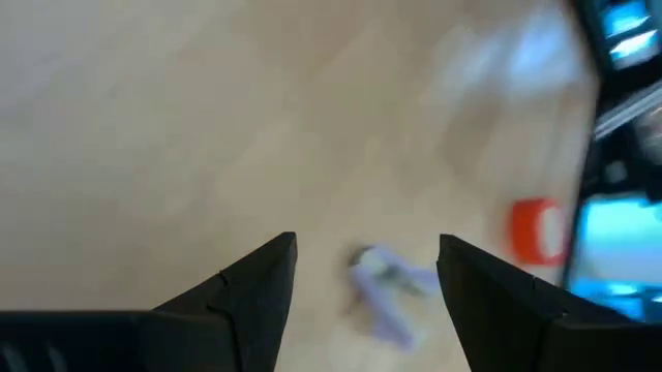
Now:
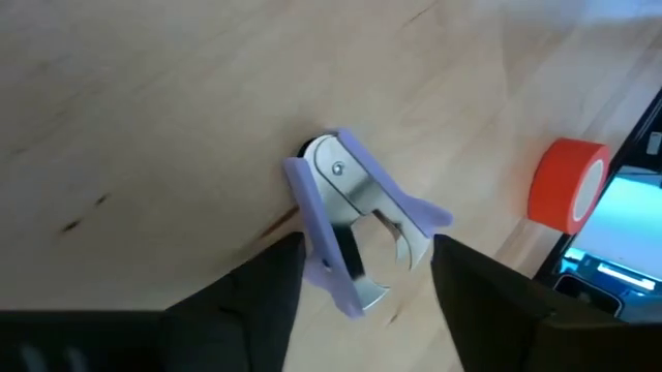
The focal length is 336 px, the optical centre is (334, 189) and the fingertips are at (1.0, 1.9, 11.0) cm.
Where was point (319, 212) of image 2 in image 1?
[375, 293]
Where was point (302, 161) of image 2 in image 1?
[359, 268]
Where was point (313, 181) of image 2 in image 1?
[369, 275]
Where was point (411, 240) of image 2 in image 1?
[430, 293]
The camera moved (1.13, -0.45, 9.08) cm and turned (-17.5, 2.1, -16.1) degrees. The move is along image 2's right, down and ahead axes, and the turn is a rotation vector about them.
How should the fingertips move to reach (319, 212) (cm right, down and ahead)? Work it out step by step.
In image 1: (375, 293)
Lens distortion: small
Corrected for the turn = (375, 293) rotated by (17.5, -2.1, 16.1) degrees = (346, 194)
Parallax in x = 346 - 319 = 27 px
Pixels from centre = 346 - 334 = 12 px
Depth = (focal length * move right - pixels from centre * move ahead) / parallax = (336 * 1.13 - 12 * 9.08) / 27 = (379.68 - 108.96) / 27 = 270.72 / 27 = 10.0 cm
Right of the camera = (x - centre x) * depth / focal length = (319 - 334) * 10.0 / 336 = -0.4 cm
Down from the camera = (y - centre y) * depth / focal length = (212 - 189) * 10.0 / 336 = 0.7 cm
Offset = (right, down, depth) - fingertips = (-0.4, 0.7, 10.0) - (1.0, 1.9, 11.0) = (-1.4, -1.2, -1.0) cm
Between the fingers? maybe
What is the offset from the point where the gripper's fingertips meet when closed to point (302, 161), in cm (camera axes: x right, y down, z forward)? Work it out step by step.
In image 1: (359, 268)
Lens distortion: small
Corrected for the turn = (359, 268) rotated by (17.5, -2.1, 16.1) degrees = (338, 167)
Parallax in x = 338 - 302 = 36 px
Pixels from centre = 338 - 334 = 4 px
Depth = (focal length * move right - pixels from centre * move ahead) / parallax = (336 * 1.13 - 4 * 9.08) / 36 = (379.68 - 36.32) / 36 = 343.36 / 36 = 9.5 cm
Right of the camera = (x - centre x) * depth / focal length = (302 - 334) * 9.5 / 336 = -0.9 cm
Down from the camera = (y - centre y) * depth / focal length = (161 - 189) * 9.5 / 336 = -0.8 cm
Offset = (right, down, depth) - fingertips = (-0.9, -0.8, 9.5) - (1.0, 1.9, 11.0) = (-1.9, -2.7, -1.5) cm
Between the fingers? no
